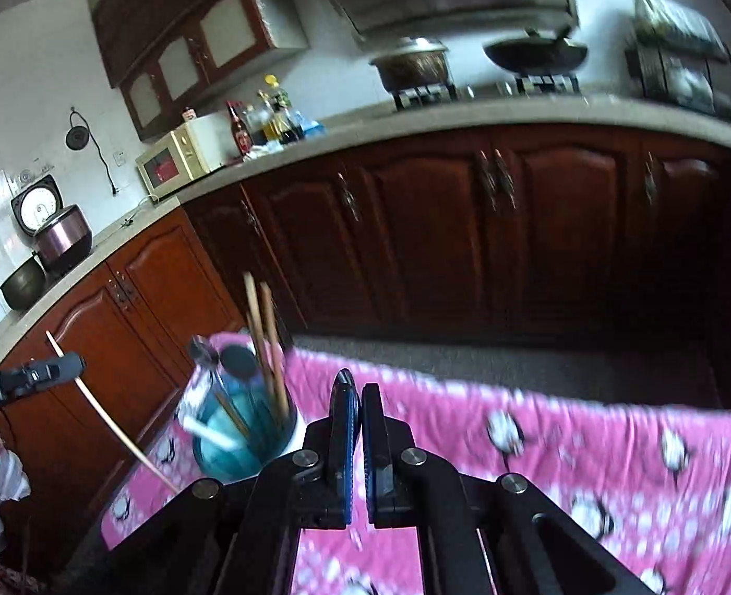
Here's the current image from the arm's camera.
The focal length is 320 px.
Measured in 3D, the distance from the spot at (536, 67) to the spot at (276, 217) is 95.7 cm.
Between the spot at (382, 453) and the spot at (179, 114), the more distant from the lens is the spot at (179, 114).
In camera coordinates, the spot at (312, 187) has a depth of 92.6 cm.
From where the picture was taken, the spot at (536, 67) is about 62.1 cm away.
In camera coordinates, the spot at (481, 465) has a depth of 27.3 cm.
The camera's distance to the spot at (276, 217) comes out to 104.8 cm.
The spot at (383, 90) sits 114.1 cm from the camera.
